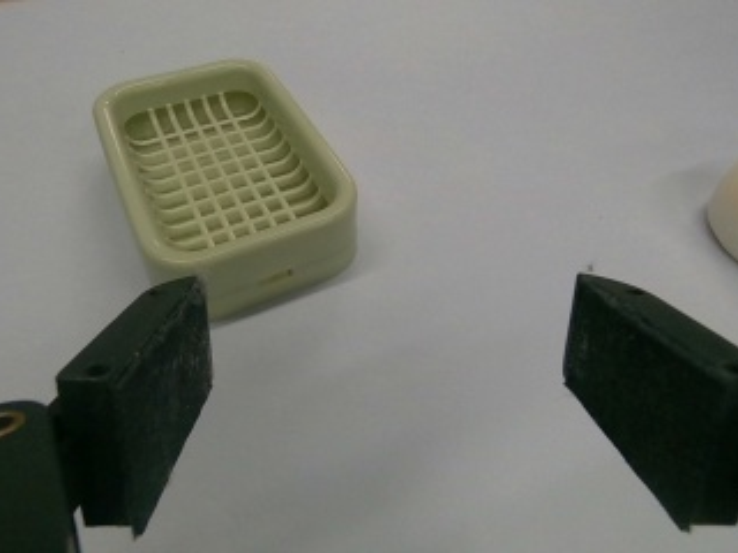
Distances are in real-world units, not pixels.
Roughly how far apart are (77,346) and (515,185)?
0.21 m

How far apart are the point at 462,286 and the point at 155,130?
0.523ft

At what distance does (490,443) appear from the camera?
0.559 feet

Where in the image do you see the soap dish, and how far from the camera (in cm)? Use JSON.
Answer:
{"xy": [224, 183], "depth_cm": 21.2}

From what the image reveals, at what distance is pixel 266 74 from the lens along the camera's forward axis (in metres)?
0.24

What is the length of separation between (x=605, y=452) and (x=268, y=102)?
0.656 ft

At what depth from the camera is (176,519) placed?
146mm

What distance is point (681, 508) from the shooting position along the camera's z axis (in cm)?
7.4

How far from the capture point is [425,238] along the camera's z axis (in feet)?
0.74

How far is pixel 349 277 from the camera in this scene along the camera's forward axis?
20.7 cm

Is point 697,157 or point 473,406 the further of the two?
point 697,157

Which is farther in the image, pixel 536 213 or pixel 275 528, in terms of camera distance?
pixel 536 213

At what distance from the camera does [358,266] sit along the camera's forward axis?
21.2 centimetres

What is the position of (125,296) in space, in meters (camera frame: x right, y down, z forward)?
(-0.097, 0.008, 0.192)

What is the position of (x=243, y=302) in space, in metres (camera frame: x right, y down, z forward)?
(-0.048, 0.010, 0.189)

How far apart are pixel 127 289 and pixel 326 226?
0.08m

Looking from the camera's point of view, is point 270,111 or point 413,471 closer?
point 413,471

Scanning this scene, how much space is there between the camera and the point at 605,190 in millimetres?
255
